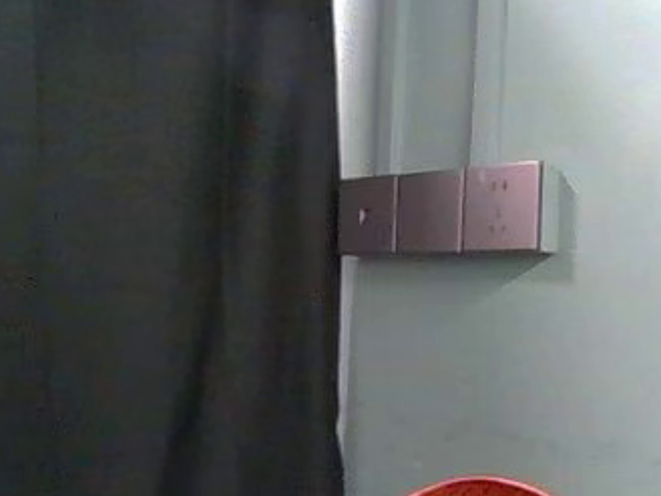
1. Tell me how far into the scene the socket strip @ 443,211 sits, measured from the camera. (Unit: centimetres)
~82.3 cm
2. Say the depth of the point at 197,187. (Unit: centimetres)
~88.6 cm
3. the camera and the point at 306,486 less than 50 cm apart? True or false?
false
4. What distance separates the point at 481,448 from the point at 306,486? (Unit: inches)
~8.7 in
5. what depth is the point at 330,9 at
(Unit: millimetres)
~938 mm
